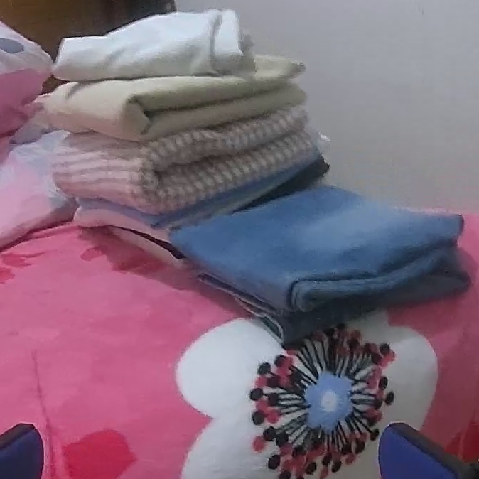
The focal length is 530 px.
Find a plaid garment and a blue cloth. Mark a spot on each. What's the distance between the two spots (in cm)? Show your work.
Plaid garment: pixel (175, 173), depth ≈ 50.5 cm
Blue cloth: pixel (314, 249), depth ≈ 43.6 cm
Offset across the image ≈ 14.6 cm
Depth offset = 50.5 - 43.6 = 6.9 cm
Distance = √(offset across the image² + depth offset²) = √(14.6² + 6.9²) = 16.1 cm
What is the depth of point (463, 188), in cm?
127.8
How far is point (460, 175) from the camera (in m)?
1.273
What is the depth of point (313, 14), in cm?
144.9
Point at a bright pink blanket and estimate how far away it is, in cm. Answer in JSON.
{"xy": [136, 372], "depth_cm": 40.7}
